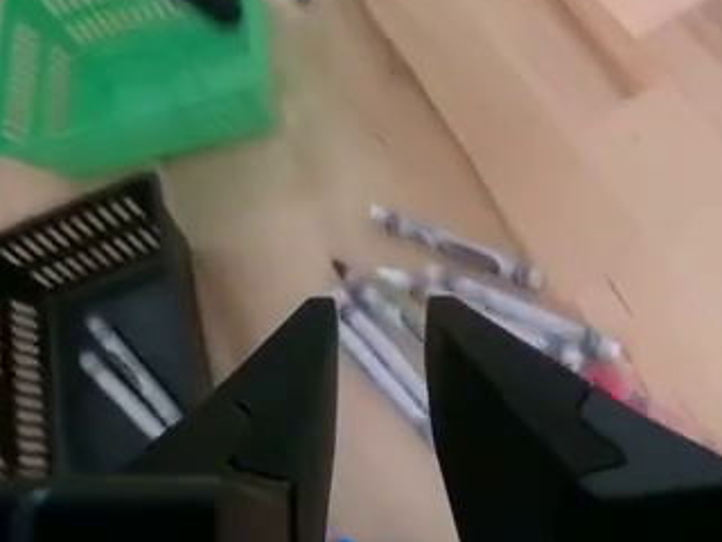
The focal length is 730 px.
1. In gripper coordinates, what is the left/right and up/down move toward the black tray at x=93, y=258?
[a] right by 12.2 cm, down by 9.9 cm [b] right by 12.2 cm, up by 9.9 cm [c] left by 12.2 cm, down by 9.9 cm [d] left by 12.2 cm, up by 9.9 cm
[c] left by 12.2 cm, down by 9.9 cm
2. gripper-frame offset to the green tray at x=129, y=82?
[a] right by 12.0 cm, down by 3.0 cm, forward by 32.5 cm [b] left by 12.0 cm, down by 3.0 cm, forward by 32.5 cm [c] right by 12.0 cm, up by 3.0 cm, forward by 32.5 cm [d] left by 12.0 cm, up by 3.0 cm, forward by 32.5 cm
[b] left by 12.0 cm, down by 3.0 cm, forward by 32.5 cm
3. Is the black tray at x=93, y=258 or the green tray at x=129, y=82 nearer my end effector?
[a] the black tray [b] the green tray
[a] the black tray
